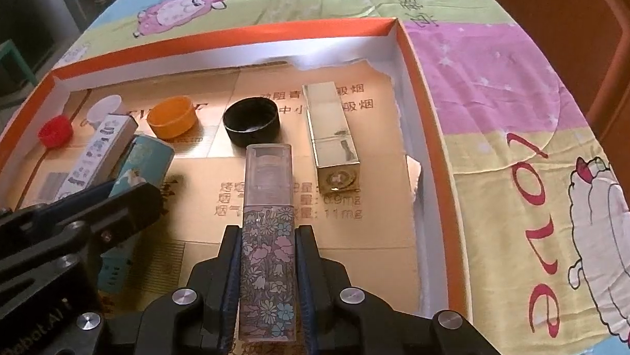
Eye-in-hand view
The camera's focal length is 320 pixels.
1. For the cartoon-print cloth at <493, 100> to end up at the floral lighter, does it shift right or left?
left
2. Is the floral lighter too wide to fit between gripper fingers that open to 8 mm? (yes/no)
yes
3. The cartoon-print cloth at <493, 100> doesn't move. Which direction in the frame, up or down, does the floral lighter have to travel to reach it?
up
4. which direction in depth does the floral lighter travel to get to the cartoon-print cloth at <493, 100>: farther from the camera or closer to it?
farther
